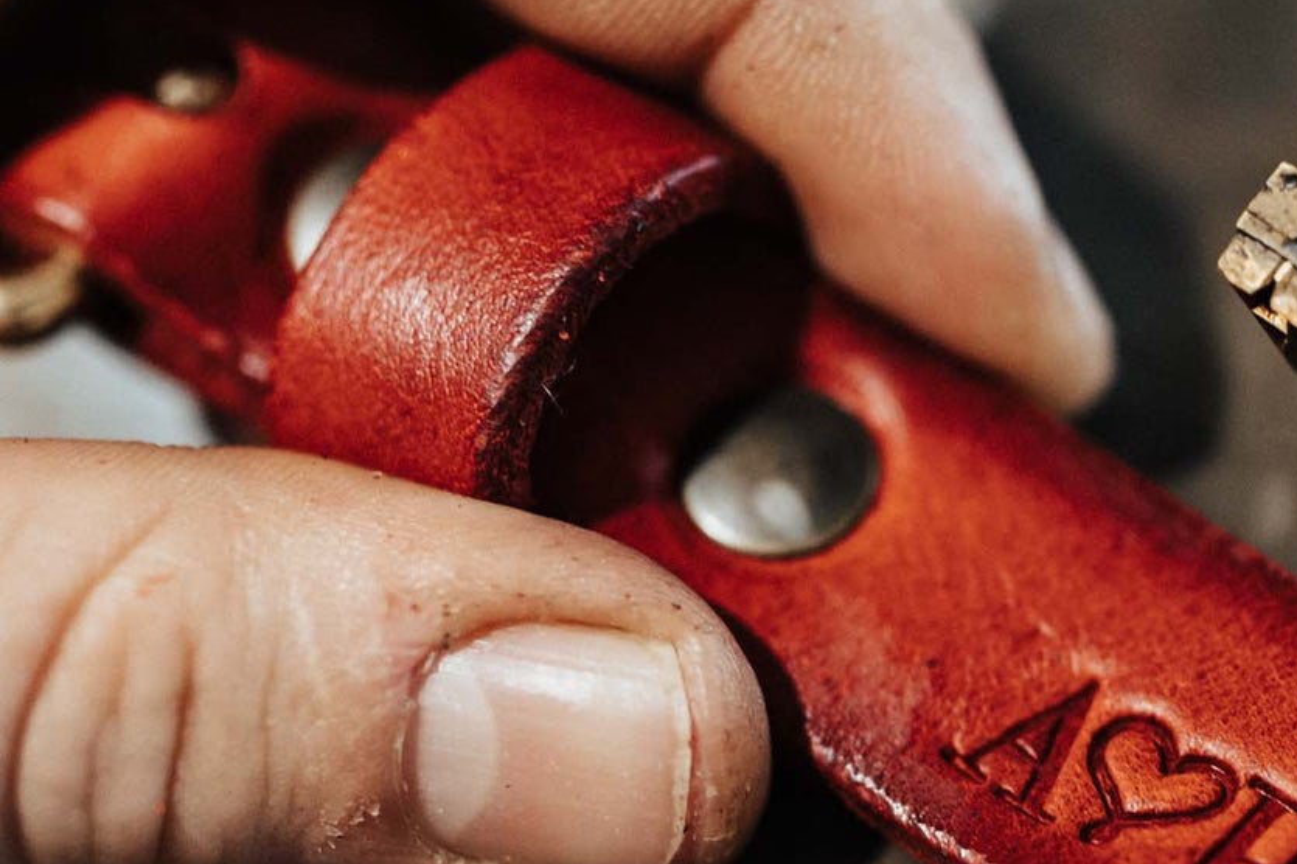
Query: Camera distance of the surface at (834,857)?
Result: Approximately 7.4 inches
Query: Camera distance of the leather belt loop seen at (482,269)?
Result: Approximately 7.0 inches
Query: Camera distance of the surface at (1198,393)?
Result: Approximately 8.5 inches
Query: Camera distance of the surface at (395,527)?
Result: Approximately 6.9 inches
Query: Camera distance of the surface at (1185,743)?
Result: Approximately 7.0 inches
